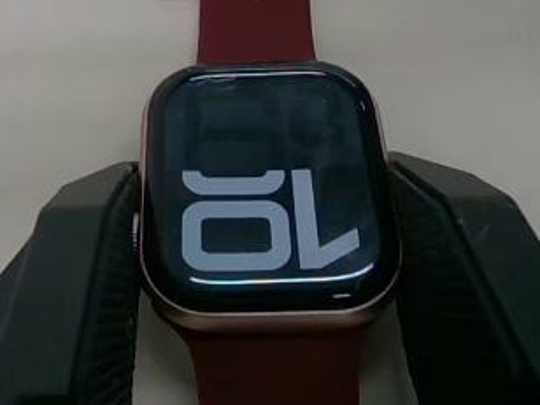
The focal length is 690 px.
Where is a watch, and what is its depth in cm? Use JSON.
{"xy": [265, 202], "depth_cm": 9.1}
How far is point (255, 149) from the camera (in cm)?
9.5
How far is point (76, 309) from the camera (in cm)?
6.5
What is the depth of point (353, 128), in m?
0.096
